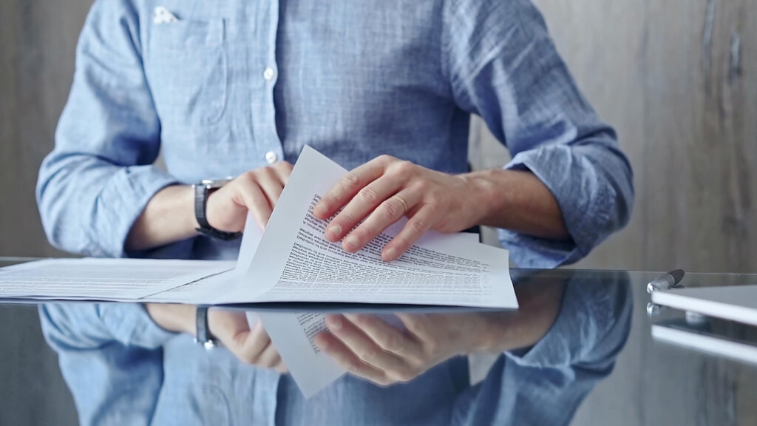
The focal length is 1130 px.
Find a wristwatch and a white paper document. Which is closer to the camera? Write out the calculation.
Wristwatch: pixel (202, 205), depth ≈ 124.8 cm
White paper document: pixel (365, 269), depth ≈ 100.3 cm
Depths: 100.3 < 124.8
Answer: white paper document
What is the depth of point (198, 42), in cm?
138.7
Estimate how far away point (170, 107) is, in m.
1.402
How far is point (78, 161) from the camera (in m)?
1.415
